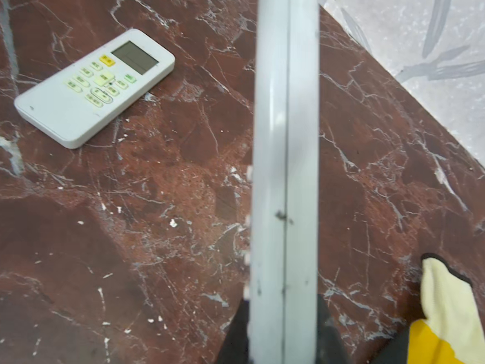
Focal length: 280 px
Give me the longest visible dimension of the white remote at <72, 104>. Measure in millimetres. Answer in a sentence.
Answer:
The estimated length of the white remote at <72, 104> is 131 millimeters.
What gripper opening do I need for the white remote at <72, 104> in millimetres? Answer in a sentence.
Answer:
The white remote at <72, 104> measures 62 millimeters across.
